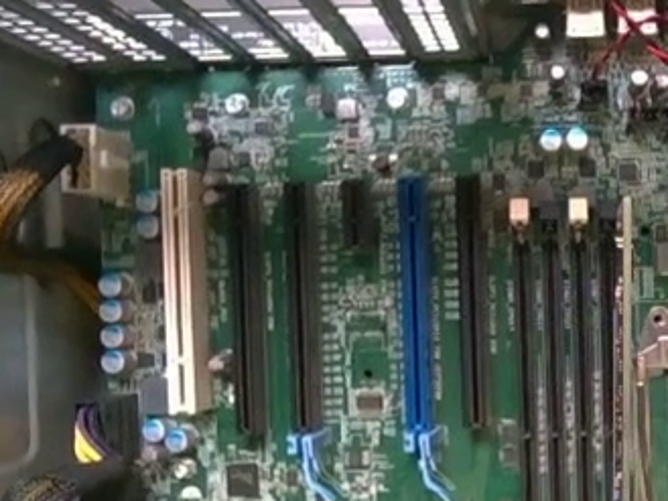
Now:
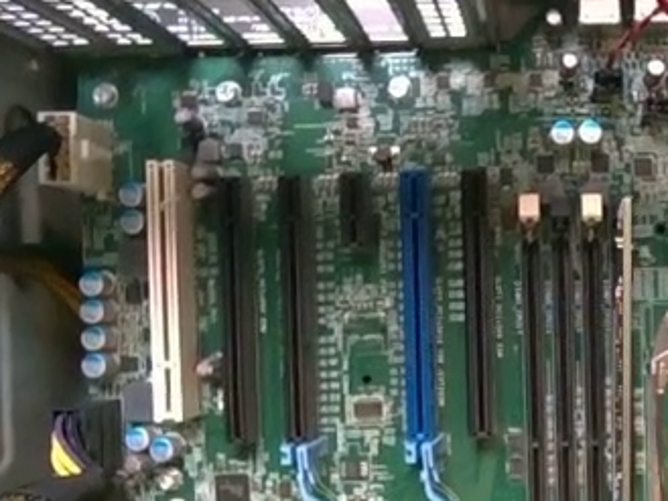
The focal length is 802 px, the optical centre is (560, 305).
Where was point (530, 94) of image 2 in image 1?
[521, 103]
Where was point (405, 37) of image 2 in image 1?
[402, 51]
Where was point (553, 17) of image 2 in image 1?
[541, 30]
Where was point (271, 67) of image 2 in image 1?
[276, 80]
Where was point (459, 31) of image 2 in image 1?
[453, 45]
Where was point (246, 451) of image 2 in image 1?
[255, 441]
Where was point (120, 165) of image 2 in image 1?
[137, 173]
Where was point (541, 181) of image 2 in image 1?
[531, 186]
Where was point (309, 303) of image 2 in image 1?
[313, 302]
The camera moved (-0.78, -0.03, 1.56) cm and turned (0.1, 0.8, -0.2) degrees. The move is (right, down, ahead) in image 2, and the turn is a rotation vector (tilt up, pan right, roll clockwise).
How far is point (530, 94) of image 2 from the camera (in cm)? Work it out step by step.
Match in image 1: (521, 103)
Lens distortion: small
Corrected for the turn = (521, 103) rotated by (-0.1, -0.8, 0.2) degrees = (510, 104)
Parallax in x = 510 - 530 = -20 px
Pixels from centre = 510 - 560 = -50 px
Depth = (focal length × move right - pixels from centre × move ahead) / parallax = (802 × (-0.78) - (-50) × 1.56) / (-20) = (-625.56 - (-78)) / (-20) = -547.56 / (-20) = 27.4 cm
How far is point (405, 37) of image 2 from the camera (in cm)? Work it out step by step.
Match in image 1: (402, 51)
Lens distortion: small
Corrected for the turn = (402, 51) rotated by (-0.1, -0.8, 0.2) degrees = (391, 51)
Parallax in x = 391 - 405 = -14 px
Pixels from centre = 391 - 560 = -169 px
Depth = (focal length × move right - pixels from centre × move ahead) / parallax = (802 × (-0.78) - (-169) × 1.56) / (-14) = (-625.56 - (-263.64)) / (-14) = -361.92 / (-14) = 25.9 cm
